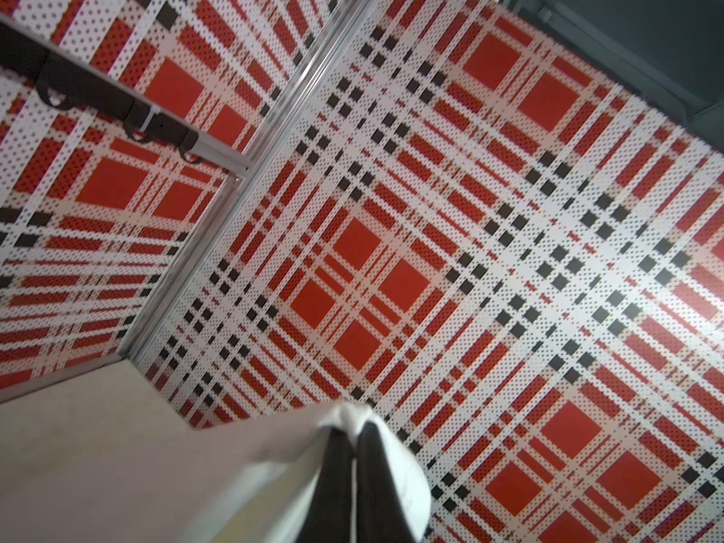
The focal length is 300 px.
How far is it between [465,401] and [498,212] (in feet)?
1.058

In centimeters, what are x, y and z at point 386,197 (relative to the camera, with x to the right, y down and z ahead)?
(4.5, -13.1, 57.3)

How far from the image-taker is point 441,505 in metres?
0.580

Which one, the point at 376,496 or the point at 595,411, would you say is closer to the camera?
the point at 376,496

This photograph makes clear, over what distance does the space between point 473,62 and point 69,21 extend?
0.551 meters

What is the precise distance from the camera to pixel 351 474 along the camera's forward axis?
7.3 cm

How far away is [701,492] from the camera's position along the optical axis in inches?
20.12

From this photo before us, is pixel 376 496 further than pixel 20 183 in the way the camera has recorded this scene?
No

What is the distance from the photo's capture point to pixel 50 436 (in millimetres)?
433

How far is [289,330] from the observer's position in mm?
611

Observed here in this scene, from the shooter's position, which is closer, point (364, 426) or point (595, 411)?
point (364, 426)

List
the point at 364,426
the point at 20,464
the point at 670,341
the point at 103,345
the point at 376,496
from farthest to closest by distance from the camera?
the point at 103,345 → the point at 670,341 → the point at 20,464 → the point at 364,426 → the point at 376,496

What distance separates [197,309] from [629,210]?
81.4cm

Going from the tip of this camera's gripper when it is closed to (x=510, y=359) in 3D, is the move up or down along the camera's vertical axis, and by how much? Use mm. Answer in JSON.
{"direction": "down", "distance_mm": 96}

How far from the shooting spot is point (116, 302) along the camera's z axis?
55.7 cm

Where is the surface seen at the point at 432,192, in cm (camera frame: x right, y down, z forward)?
(12.9, -13.5, 55.9)

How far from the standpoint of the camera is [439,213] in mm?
558

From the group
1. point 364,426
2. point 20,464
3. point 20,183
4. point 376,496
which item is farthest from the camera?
point 20,464

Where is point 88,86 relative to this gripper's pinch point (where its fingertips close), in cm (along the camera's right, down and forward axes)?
(-25.8, -21.4, 18.5)

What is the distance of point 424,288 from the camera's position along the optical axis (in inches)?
22.33

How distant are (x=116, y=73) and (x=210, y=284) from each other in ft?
1.272

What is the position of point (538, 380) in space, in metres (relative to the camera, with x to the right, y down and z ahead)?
(0.308, 0.178, 0.542)

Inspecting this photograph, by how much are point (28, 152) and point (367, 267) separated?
46.8 cm

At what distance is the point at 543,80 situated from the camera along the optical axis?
52.0 cm

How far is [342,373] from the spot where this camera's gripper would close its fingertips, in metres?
0.524

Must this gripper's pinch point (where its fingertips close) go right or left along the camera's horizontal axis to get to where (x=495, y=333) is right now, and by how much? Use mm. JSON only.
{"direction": "right", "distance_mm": 240}

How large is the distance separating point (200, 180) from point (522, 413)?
0.687 m
